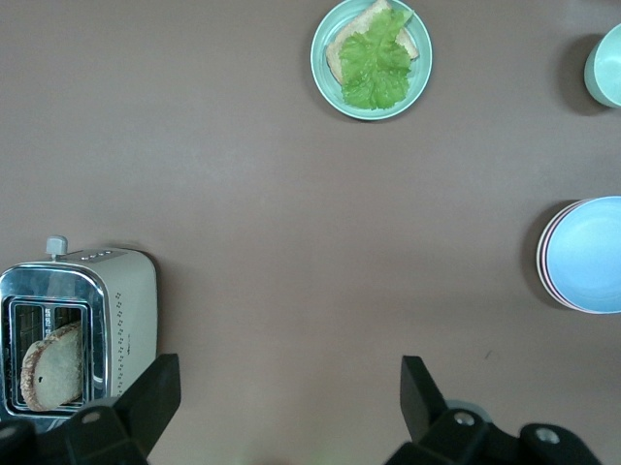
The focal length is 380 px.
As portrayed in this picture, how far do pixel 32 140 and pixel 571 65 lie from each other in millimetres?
933

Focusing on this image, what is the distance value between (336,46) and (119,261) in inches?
19.05

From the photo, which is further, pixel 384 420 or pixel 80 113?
pixel 384 420

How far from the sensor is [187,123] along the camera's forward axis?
64.2 cm

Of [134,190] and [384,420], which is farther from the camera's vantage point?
[384,420]

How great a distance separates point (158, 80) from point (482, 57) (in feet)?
1.813

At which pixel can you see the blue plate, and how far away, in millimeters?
[592, 255], 657 millimeters

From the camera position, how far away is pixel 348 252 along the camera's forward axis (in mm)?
666

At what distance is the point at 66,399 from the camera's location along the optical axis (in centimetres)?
50.5

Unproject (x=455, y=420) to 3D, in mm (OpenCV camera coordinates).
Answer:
(40, 52, 106)

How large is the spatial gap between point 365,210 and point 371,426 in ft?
1.325

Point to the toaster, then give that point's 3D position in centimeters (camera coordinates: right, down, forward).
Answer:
(128, 315), at (-27.7, 11.8, 56.1)

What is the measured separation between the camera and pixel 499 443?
0.336 ft

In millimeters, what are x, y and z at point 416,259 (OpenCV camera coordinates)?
(183, 40, 668)

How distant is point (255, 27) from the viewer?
0.627 meters

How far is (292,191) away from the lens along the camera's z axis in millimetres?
654

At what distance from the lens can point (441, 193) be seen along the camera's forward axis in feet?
2.156

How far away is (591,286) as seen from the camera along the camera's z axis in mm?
662
